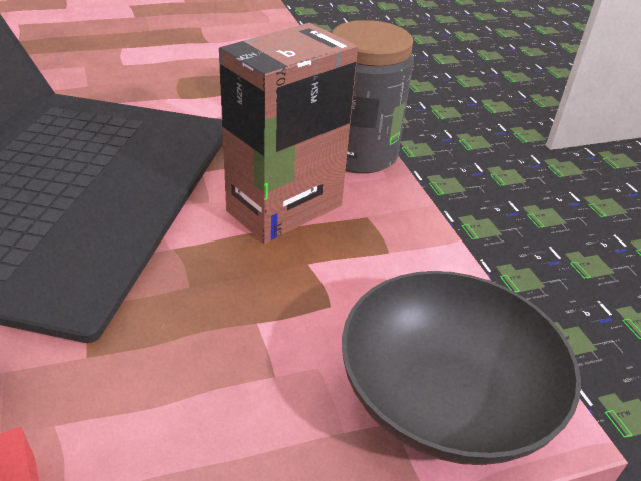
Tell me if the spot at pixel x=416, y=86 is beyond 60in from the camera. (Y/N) Y
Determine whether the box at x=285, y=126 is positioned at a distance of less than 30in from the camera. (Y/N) Y
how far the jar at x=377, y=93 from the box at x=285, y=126 5.2in
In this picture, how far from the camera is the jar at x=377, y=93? 23.2in
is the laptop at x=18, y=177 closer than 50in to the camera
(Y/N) Y
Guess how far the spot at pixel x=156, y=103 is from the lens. 29.4in
